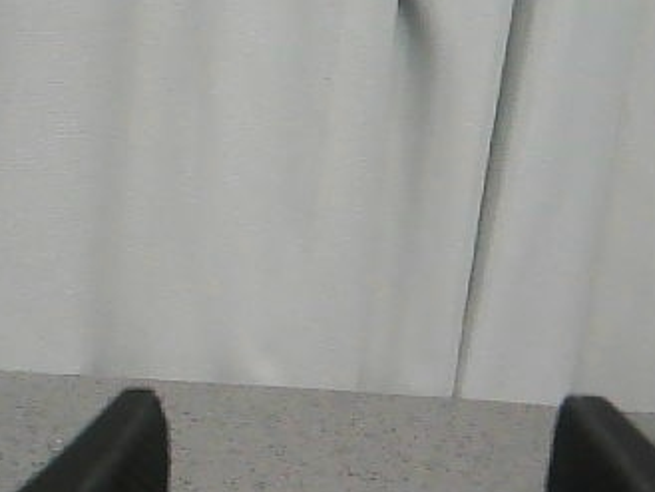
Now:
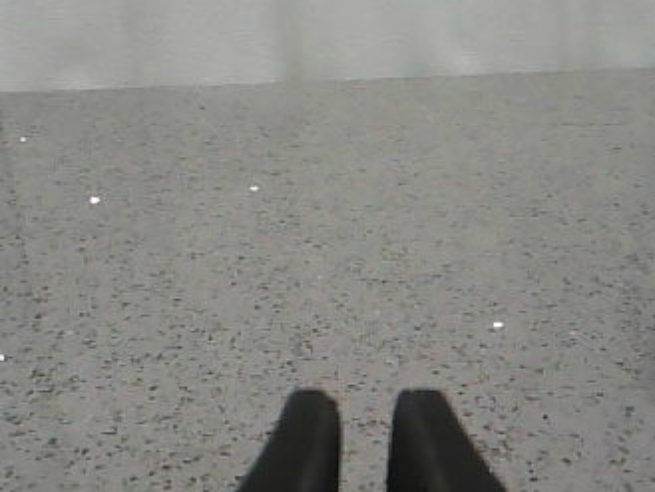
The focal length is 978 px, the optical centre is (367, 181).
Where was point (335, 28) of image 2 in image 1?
[148, 323]
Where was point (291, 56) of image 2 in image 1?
[99, 346]
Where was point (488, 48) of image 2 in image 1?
[293, 362]
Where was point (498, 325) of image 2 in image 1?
out of view
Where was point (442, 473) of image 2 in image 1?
on the gripper
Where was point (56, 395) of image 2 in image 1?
out of view
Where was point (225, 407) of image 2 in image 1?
out of view
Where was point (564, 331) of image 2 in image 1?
out of view
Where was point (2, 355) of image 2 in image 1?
out of view
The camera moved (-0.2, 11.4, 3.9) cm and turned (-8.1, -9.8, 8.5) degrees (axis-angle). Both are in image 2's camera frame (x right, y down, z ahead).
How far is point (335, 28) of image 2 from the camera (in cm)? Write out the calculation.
Same point in image 1: (148, 323)
Lens distortion: small
Corrected for the turn = (148, 323) rotated by (8.1, 9.8, -8.5) degrees = (332, 200)
Parallax in y = 200 - 28 = 172 px
Pixels from centre = 200 - 181 = 19 px
Depth = (focal length * move down - pixels from centre * move ahead) / parallax = (978 * 11.4 - 19 * 3.9) / 172 = (11149.2 - 74.1) / 172 = 11075.1 / 172 = 64.4 cm
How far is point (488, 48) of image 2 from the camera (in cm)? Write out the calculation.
Same point in image 1: (293, 362)
Lens distortion: small
Corrected for the turn = (293, 362) rotated by (8.1, 9.8, -8.5) degrees = (477, 219)
Parallax in y = 219 - 48 = 171 px
Pixels from centre = 219 - 181 = 38 px
Depth = (focal length * move down - pixels from centre * move ahead) / parallax = (978 * 11.4 - 38 * 3.9) / 171 = (11149.2 - 148.2) / 171 = 11001 / 171 = 64.3 cm
